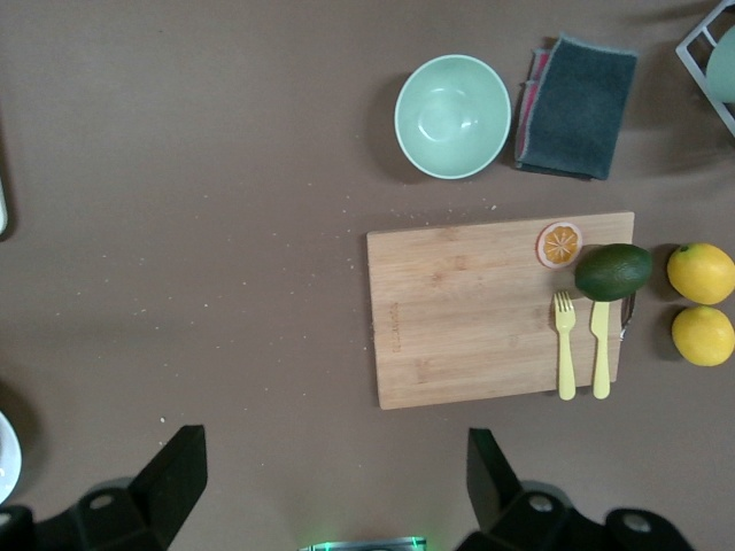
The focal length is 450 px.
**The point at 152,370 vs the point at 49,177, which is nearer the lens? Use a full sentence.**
Depth-wise, of the point at 152,370 and the point at 49,177, the nearer is the point at 49,177.

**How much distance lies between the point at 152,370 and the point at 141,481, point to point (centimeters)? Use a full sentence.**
The point at 152,370 and the point at 141,481 are 49 centimeters apart.

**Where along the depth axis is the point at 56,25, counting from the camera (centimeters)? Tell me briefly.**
The point at 56,25 sits 44 centimeters from the camera.

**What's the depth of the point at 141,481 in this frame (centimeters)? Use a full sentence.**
From the viewpoint of this photo, the point at 141,481 is 11 centimeters away.

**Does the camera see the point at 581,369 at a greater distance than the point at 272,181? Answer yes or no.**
yes

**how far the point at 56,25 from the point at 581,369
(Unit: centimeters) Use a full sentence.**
The straight-line distance between the point at 56,25 and the point at 581,369 is 72 centimeters.

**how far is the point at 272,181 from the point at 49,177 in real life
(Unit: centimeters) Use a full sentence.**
The point at 272,181 lies at a distance from the point at 49,177 of about 24 centimeters.

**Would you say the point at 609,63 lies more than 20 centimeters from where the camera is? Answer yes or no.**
yes

